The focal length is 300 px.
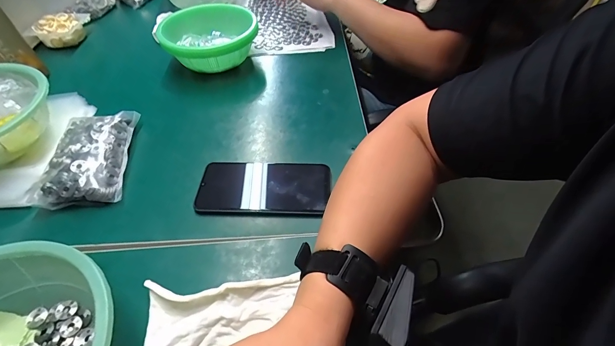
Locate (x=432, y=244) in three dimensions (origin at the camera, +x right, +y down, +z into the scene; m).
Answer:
(0.491, 0.279, 1.192)

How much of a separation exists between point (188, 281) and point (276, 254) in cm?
8.9

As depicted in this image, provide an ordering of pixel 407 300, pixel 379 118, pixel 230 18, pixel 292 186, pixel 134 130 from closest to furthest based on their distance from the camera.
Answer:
1. pixel 407 300
2. pixel 292 186
3. pixel 134 130
4. pixel 230 18
5. pixel 379 118

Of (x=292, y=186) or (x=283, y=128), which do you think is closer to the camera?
(x=292, y=186)

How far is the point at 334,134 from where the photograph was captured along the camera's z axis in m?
0.43

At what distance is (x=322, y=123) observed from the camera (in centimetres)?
44.6

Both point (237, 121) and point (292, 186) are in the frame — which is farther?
point (237, 121)

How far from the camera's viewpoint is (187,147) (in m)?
0.42

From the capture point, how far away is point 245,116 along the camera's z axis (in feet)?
1.47

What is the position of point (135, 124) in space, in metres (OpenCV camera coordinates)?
(-0.242, -0.068, 0.427)

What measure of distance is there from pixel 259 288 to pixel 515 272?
33.8cm

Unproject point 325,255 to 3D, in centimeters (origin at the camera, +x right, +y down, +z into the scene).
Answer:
(1.5, 6.6, 24.4)

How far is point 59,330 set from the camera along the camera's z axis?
265 millimetres

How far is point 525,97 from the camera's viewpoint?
229mm

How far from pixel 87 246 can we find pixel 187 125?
0.20 m

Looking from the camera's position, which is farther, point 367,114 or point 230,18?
point 367,114

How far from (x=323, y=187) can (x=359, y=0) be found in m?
0.36

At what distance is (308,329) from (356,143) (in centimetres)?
25.5

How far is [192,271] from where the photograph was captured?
305 mm

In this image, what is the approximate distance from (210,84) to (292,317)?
415 millimetres

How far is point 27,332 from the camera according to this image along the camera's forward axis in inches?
10.48

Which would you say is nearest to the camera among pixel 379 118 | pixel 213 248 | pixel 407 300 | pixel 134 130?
pixel 407 300

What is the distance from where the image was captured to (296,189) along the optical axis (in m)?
0.35
